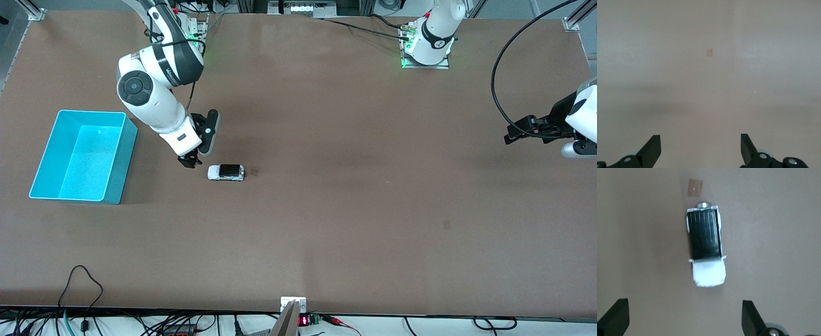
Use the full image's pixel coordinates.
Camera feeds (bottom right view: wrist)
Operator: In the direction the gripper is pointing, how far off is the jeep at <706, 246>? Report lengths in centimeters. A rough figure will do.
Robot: 13 cm
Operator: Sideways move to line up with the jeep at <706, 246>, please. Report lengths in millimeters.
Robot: 22 mm to the right
